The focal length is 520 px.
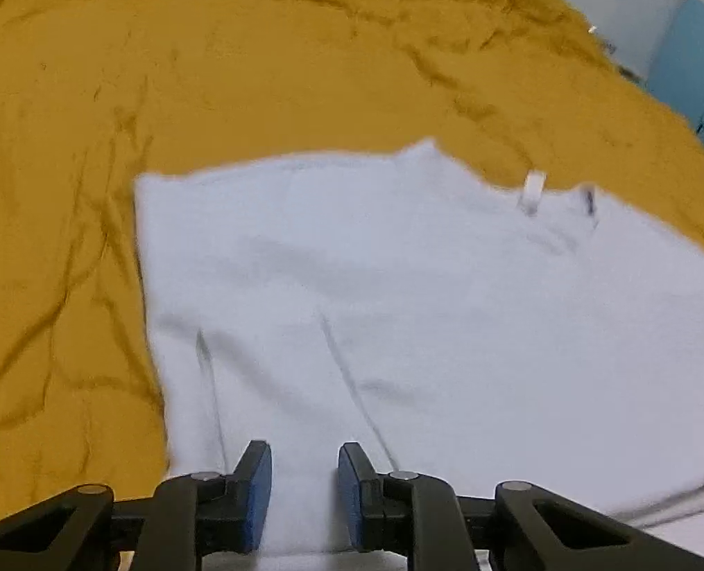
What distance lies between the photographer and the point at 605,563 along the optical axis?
0.062 metres

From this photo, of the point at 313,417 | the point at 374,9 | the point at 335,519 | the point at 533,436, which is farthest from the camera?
the point at 374,9

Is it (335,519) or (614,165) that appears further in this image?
(614,165)

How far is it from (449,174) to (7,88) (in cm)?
35.1

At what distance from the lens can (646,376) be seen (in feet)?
0.808

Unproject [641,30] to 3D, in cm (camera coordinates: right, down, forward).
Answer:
(125.5, -111.1, 174.9)

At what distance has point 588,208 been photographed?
0.391m

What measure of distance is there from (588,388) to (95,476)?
21.5 cm

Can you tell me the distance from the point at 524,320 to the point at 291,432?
149mm

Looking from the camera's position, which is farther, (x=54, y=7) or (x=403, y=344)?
(x=54, y=7)

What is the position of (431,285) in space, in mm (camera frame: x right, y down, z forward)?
(40, 0, 258)

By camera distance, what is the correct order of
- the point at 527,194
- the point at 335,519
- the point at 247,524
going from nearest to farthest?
1. the point at 247,524
2. the point at 335,519
3. the point at 527,194

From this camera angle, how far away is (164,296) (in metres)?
0.199

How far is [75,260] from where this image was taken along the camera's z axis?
8.44 inches

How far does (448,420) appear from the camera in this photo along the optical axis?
19.0 cm

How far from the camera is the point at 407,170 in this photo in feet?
1.115

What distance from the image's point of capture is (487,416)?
0.197 meters

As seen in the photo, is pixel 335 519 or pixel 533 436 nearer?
pixel 335 519

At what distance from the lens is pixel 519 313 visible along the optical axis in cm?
26.1

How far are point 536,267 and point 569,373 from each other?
90 mm

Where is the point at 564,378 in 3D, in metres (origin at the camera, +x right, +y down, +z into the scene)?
(0.102, 0.042, 0.227)

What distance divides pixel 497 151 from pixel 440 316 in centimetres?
25.3

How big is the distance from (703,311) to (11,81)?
0.577 metres
